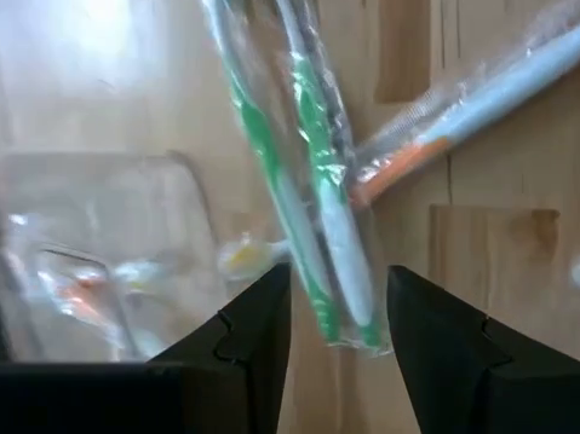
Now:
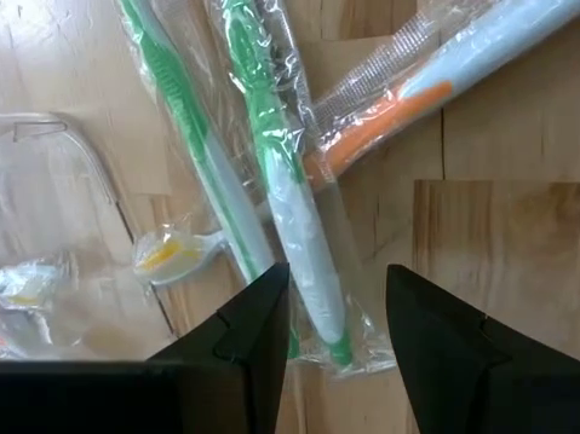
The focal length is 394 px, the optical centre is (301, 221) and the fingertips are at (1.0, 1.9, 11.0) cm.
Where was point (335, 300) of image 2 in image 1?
[367, 293]
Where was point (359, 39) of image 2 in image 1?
[389, 104]
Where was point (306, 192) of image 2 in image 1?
[348, 211]
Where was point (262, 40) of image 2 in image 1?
[321, 106]
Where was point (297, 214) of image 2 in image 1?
[340, 227]
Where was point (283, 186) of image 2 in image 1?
[332, 207]
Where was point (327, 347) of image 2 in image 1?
[359, 327]
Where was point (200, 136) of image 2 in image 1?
[275, 169]
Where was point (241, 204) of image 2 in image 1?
[301, 220]
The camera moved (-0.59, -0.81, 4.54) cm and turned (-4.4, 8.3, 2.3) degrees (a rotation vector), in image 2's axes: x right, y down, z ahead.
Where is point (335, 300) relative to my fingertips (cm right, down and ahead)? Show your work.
Same point in image 1: (367, 293)
Lens distortion: small
With the camera's turn undone = (367, 293) rotated by (4.4, -8.3, -2.3) degrees = (311, 260)
Parallax in y = 260 - 300 = -40 px
Pixels from centre = 260 - 221 = 39 px
Depth = (focal length · move down - pixels from centre · move ahead) / parallax = (394 · (-0.81) - 39 · 4.54) / (-40) = (-319.14 - 177.06) / (-40) = -496.2 / (-40) = 12.4 cm
Right of the camera = (x - centre x) · depth / focal length = (335 - 301) · 12.4 / 394 = 1.1 cm
Down from the camera = (y - centre y) · depth / focal length = (300 - 221) · 12.4 / 394 = 2.5 cm
From the fingertips = (right, down, depth) - fingertips = (1.1, 2.5, 12.4) - (1.0, 1.9, 11.0) = (0.1, 0.6, 1.4) cm
Between the fingers? maybe
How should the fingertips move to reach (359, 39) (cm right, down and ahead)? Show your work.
Same point in image 1: (389, 104)
Lens distortion: small
With the camera's turn undone = (389, 104) rotated by (4.4, -8.3, -2.3) degrees = (327, 71)
Parallax in x = 327 - 359 = -32 px
Pixels from centre = 327 - 301 = 26 px
Depth = (focal length · move right - pixels from centre · move ahead) / parallax = (394 · (-0.59) - 26 · 4.54) / (-32) = (-232.46 - 118.04) / (-32) = -350.5 / (-32) = 11.0 cm
Right of the camera = (x - centre x) · depth / focal length = (359 - 301) · 11.0 / 394 = 1.6 cm
Down from the camera = (y - centre y) · depth / focal length = (39 - 221) · 11.0 / 394 = -5.1 cm
From the fingertips = (right, down, depth) - fingertips = (1.6, -5.1, 11.0) - (1.0, 1.9, 11.0) = (0.6, -7.0, 0.0) cm
Between the fingers? no
